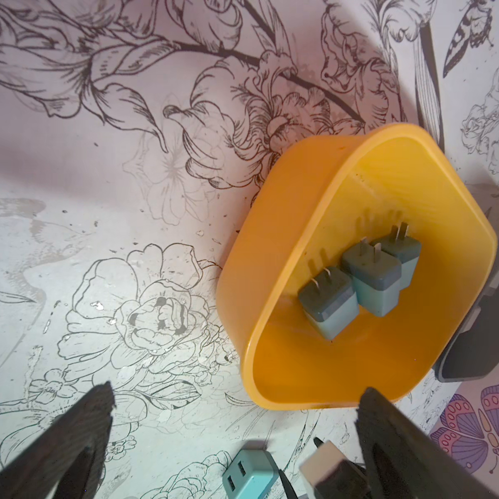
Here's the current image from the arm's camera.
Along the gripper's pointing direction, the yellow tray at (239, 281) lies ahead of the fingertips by 7 cm.
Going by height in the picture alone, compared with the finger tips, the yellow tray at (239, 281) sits higher.
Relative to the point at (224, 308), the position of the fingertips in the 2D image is lower.
